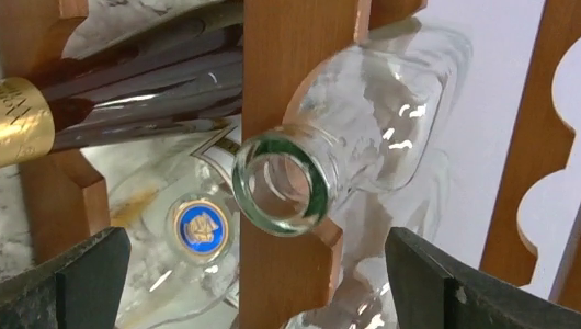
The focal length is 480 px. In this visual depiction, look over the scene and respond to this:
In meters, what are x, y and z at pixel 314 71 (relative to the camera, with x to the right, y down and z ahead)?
(0.007, -0.029, 0.151)

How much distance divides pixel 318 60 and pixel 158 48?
4.03 inches

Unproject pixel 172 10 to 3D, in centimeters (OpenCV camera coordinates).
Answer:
(-7.6, -9.9, 30.6)

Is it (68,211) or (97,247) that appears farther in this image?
(68,211)

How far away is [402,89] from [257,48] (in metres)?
0.056

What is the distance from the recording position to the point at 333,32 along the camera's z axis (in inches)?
5.64

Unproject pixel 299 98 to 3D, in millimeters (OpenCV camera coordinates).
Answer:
(3, -22, 157)

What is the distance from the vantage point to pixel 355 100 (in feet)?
0.541

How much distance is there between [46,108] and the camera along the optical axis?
16.4 cm

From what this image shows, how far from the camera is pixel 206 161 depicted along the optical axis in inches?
10.50

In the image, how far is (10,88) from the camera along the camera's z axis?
16.0 cm

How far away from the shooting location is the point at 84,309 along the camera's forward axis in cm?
11.1

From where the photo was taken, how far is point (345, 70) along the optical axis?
161mm

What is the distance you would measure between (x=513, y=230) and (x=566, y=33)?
0.141m

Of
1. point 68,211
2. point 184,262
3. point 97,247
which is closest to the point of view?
point 97,247

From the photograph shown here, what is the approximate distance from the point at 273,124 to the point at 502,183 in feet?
0.804

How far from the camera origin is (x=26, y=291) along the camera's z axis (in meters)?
0.089

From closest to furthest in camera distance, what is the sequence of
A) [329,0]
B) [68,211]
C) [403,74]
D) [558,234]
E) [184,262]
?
1. [329,0]
2. [403,74]
3. [68,211]
4. [184,262]
5. [558,234]

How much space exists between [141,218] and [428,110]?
177 mm

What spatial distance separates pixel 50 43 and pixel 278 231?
124 millimetres

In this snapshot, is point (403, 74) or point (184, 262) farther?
point (184, 262)

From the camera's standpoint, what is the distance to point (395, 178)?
0.590 feet

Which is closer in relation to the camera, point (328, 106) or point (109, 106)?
point (328, 106)
